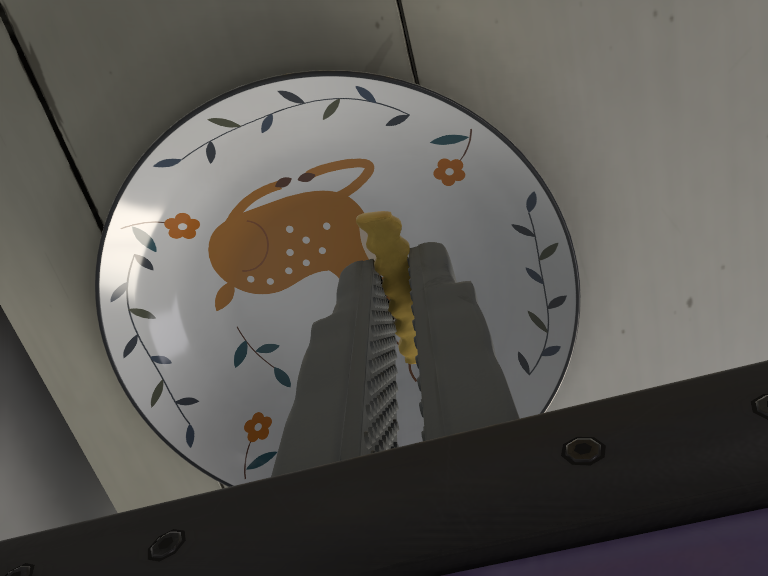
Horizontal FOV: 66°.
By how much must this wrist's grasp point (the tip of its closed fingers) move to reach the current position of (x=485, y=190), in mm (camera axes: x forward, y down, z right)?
(58, -40, 36)

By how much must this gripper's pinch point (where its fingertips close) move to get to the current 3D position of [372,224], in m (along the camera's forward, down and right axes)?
(-0.016, -0.018, -0.009)

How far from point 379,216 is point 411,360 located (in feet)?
0.156

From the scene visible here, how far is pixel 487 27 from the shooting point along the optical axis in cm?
23.9

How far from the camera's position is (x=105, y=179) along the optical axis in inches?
10.32

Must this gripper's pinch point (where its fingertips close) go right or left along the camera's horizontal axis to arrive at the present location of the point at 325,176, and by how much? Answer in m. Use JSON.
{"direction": "left", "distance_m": 0.030}

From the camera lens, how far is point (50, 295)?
0.929ft

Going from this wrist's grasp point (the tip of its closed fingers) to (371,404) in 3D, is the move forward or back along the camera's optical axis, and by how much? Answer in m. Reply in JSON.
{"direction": "back", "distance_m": 0.071}

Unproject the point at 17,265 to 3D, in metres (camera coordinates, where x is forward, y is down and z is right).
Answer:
(0.278, -0.011, -0.172)

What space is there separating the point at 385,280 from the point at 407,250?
0.45 inches

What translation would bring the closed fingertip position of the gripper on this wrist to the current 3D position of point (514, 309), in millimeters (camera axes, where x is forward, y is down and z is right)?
(82, 10, 53)

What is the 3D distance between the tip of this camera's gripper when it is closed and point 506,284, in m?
0.093

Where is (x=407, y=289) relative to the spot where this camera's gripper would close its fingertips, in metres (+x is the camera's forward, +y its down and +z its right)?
(-0.008, 0.001, 0.002)

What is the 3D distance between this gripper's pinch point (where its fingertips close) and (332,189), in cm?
8.6

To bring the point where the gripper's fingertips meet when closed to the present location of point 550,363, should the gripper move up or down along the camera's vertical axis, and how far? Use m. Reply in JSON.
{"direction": "down", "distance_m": 0.034}

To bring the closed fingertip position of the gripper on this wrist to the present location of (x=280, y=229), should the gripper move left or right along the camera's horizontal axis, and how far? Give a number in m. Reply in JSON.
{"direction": "left", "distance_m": 0.051}

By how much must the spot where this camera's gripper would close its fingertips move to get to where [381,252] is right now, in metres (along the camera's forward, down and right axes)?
(-0.013, -0.010, -0.006)

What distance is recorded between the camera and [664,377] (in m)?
0.300

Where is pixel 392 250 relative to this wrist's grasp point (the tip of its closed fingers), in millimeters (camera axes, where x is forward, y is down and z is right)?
(-13, -11, -3)
